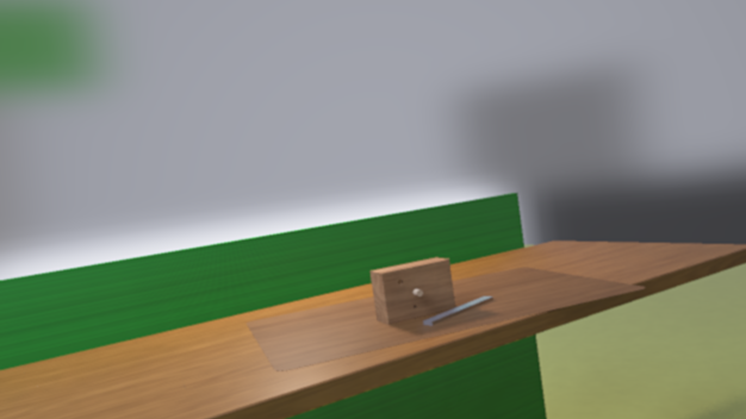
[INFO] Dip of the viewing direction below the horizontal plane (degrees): 3°
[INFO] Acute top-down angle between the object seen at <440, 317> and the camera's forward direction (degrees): 45°
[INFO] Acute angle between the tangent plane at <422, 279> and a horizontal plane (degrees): 90°
